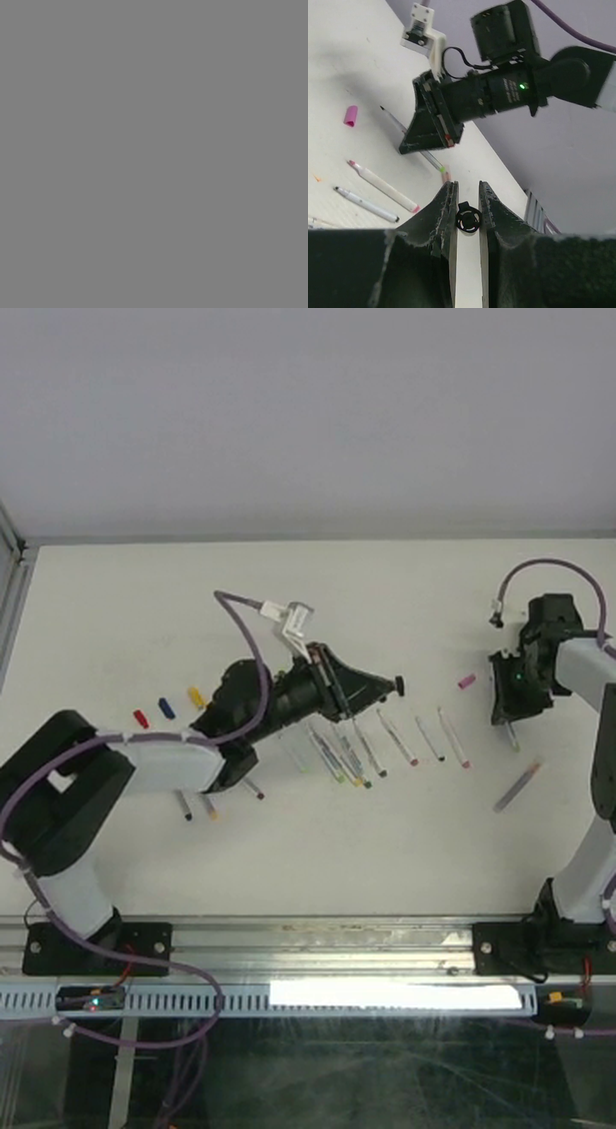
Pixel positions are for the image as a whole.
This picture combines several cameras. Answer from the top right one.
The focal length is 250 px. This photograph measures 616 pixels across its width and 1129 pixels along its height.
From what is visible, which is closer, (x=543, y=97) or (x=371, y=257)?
(x=371, y=257)

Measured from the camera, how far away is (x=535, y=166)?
0.680 meters

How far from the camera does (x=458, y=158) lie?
1.655 feet

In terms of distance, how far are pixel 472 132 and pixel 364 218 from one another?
0.366 m

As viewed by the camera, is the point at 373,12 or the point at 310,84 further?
the point at 373,12

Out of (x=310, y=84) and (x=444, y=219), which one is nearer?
(x=444, y=219)

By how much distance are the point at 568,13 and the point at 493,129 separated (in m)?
0.305

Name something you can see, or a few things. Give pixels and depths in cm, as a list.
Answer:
- dark cap (468,222): 12.4 cm

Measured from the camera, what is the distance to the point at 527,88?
299 millimetres

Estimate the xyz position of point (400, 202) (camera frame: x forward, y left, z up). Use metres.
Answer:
(0.339, 0.082, -0.066)

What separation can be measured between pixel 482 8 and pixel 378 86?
0.312m

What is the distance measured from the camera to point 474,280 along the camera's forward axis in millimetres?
379

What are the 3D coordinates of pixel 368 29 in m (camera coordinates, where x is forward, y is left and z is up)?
(0.479, 0.176, 0.235)

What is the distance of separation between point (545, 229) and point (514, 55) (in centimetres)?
52.7

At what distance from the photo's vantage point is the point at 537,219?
2.166ft

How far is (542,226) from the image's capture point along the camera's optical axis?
2.189 ft

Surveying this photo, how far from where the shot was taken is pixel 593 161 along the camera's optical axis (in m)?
0.618

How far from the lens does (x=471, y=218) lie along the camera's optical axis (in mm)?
125
